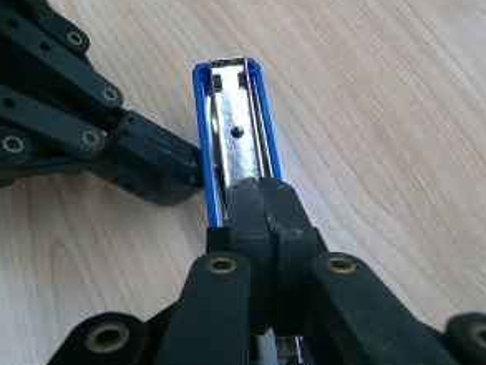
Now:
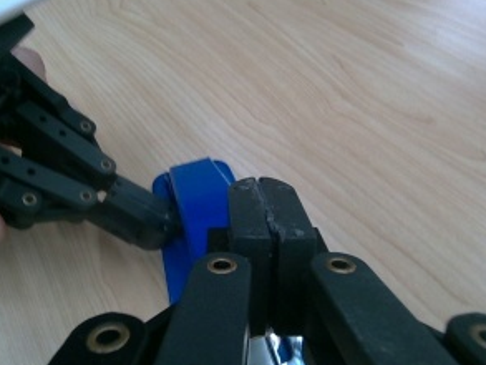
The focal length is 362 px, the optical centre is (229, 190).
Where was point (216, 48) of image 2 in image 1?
[312, 39]
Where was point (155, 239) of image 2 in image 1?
moved
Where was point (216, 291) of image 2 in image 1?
on the gripper
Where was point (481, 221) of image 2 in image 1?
out of view
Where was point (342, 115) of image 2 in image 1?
out of view
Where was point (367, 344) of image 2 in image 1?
on the gripper
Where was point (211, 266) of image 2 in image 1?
on the gripper
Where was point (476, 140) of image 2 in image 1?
out of view
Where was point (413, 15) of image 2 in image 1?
out of view
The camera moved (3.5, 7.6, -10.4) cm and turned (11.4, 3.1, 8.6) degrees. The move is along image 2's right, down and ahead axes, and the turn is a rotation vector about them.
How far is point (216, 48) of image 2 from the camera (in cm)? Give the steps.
In image 1: (312, 39)
Lens distortion: small
Without the rotation = (312, 39) rotated by (-11.4, -3.1, -8.6) degrees = (271, 110)
Parallax in y = 110 - 48 = 62 px
Pixels from centre = 110 - 190 = -80 px
Depth = (focal length * move down - pixels from centre * move ahead) / parallax = (362 * 7.6 - (-80) * (-10.4)) / 62 = (2751.2 - 832) / 62 = 1919.2 / 62 = 31.0 cm
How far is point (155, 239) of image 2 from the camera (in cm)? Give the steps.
In image 1: it moved, so can't triangulate
Estimated depth ≈ 17.3 cm
